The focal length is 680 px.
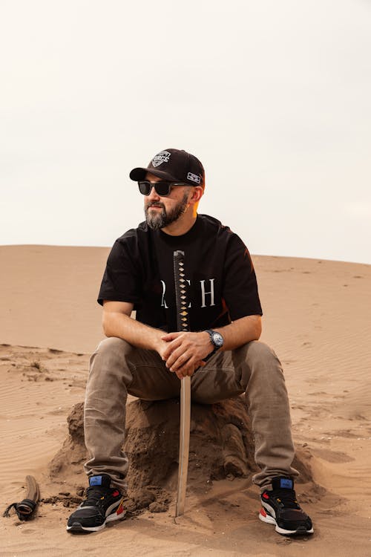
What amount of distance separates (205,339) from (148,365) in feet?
1.47

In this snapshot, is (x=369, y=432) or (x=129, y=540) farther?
(x=369, y=432)

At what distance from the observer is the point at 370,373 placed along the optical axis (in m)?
10.8

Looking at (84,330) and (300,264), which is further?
(300,264)

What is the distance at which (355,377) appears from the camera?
1042 cm

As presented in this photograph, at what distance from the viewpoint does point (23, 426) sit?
666 cm

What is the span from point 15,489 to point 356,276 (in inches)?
726

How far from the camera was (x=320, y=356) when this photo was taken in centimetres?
1262

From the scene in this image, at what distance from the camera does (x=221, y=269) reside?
3.96 meters

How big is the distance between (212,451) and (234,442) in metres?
0.18

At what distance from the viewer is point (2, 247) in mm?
26016

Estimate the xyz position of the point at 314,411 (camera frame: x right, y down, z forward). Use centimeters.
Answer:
(146, 150, 766)

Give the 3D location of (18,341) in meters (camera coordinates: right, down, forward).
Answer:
(-3.52, 1.34, 14.30)

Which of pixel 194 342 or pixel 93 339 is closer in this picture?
pixel 194 342

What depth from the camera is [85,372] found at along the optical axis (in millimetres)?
9695

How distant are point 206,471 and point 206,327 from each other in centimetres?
92

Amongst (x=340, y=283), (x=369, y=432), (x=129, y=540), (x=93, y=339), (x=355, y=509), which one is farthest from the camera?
(x=340, y=283)

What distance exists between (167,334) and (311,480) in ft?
5.68

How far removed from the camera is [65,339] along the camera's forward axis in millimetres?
14961

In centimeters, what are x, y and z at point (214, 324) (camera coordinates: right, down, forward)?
(18, 28, 411)

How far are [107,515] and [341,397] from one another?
554cm

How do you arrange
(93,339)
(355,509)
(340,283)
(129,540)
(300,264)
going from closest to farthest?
(129,540)
(355,509)
(93,339)
(340,283)
(300,264)

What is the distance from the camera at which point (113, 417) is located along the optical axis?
3652 mm
